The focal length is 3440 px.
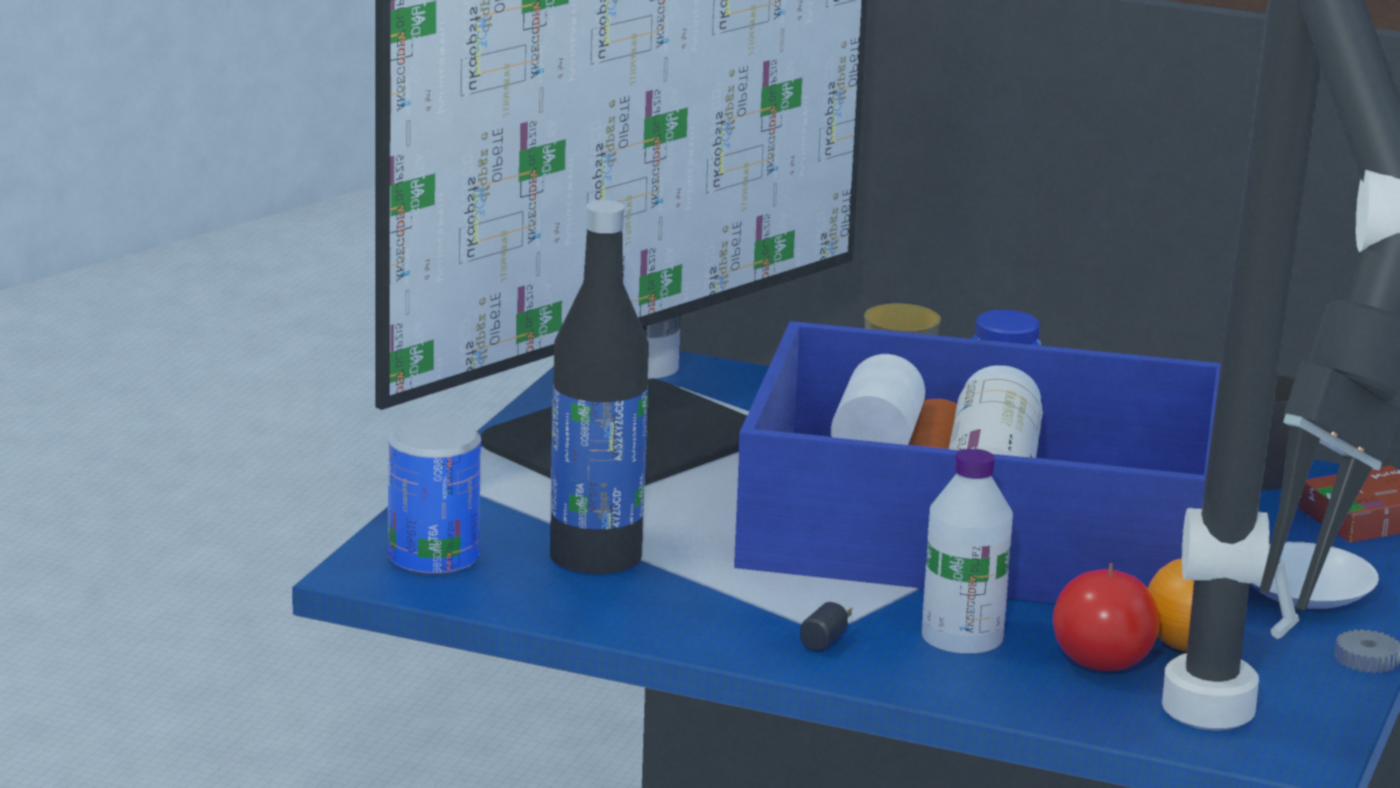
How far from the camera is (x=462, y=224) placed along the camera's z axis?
2819 mm

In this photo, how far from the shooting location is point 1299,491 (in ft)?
7.162

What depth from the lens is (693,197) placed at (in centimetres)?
301.1

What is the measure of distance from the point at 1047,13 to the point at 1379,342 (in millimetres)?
1109

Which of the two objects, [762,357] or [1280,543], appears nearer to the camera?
[1280,543]

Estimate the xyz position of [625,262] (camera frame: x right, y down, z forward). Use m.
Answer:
(-0.064, -0.114, 2.973)

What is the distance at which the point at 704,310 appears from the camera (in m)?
3.476

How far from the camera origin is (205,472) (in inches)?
191.52

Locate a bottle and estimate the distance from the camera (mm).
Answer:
[599,412], 2733 mm

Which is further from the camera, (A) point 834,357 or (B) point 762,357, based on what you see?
(B) point 762,357

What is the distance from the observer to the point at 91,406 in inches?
199.80

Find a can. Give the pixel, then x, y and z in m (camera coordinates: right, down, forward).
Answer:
(434, 496), at (-0.212, 0.082, 2.746)

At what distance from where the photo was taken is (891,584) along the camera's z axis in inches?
109.68

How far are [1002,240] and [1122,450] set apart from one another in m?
0.415

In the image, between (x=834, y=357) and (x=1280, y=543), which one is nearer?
(x=1280, y=543)

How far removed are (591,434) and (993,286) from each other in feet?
2.396

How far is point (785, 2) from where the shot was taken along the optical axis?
3.022 m

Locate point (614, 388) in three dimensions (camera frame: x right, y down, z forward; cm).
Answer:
(-6.8, -0.4, 272.8)

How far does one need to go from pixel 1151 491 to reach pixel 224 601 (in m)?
2.023
